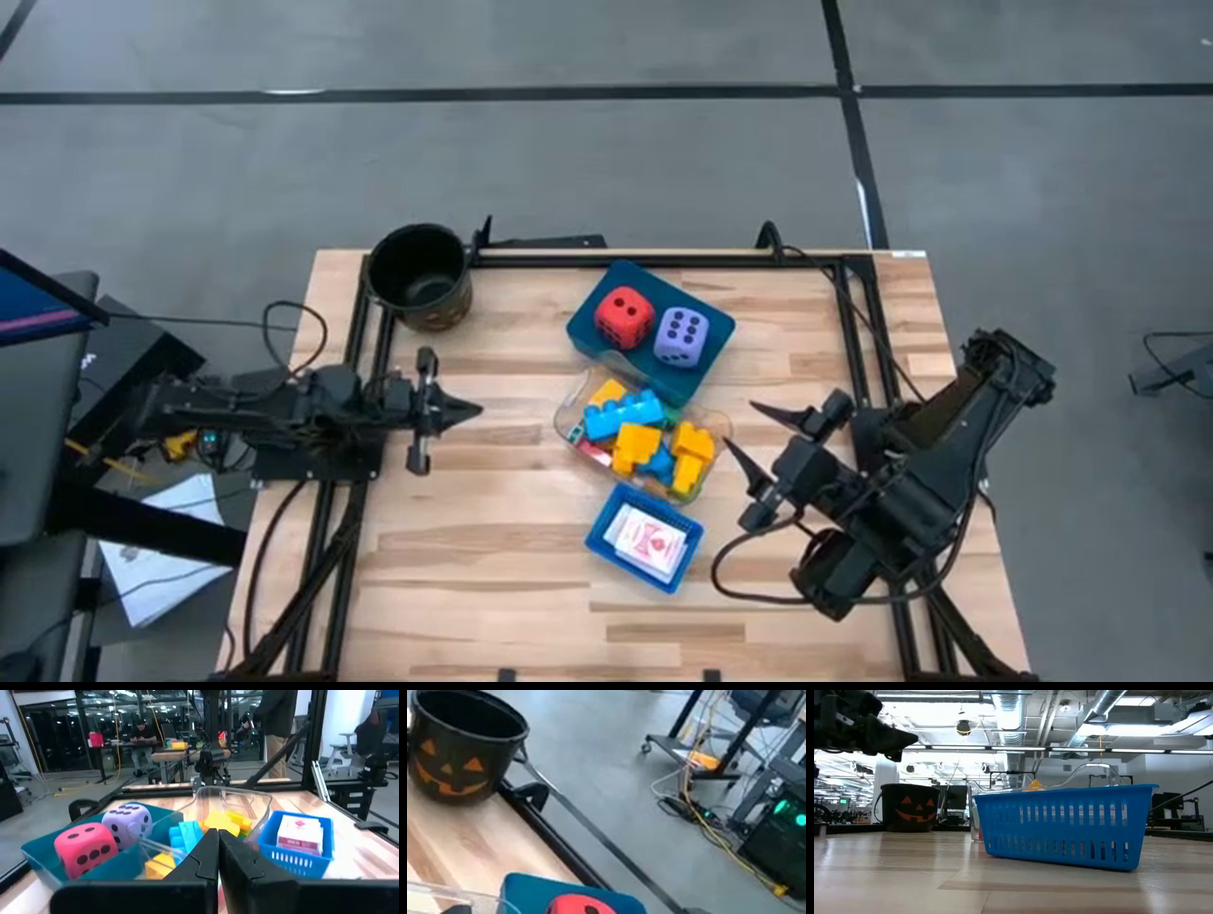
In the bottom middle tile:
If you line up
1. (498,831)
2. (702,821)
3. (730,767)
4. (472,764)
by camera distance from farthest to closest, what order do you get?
(730,767)
(702,821)
(498,831)
(472,764)

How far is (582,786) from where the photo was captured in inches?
123.23

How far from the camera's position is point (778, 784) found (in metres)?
3.480

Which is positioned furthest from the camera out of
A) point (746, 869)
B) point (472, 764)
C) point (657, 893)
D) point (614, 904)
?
point (746, 869)

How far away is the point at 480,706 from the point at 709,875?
230.5cm

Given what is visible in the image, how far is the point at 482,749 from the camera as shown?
2.115 feet

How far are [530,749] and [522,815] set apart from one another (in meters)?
2.567

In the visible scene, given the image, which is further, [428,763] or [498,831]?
[498,831]

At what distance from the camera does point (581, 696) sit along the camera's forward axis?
4625 mm

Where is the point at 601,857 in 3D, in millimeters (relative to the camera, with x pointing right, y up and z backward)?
(-34, -298, -2532)

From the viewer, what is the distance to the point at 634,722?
15.038 feet

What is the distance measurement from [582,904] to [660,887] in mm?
2044

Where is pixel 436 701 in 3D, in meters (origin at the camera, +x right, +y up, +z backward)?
(-0.271, 0.162, -0.730)

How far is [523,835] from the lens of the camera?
730 mm

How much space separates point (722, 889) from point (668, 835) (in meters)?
0.480

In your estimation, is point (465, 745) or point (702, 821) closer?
point (465, 745)

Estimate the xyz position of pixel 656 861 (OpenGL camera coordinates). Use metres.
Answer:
(0.274, -0.342, -2.727)

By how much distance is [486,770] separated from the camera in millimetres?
677

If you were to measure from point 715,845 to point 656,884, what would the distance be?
0.836m

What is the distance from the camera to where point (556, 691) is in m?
4.492

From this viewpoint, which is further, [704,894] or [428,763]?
[704,894]

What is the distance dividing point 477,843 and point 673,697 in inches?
200.76

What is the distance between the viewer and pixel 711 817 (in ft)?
11.574
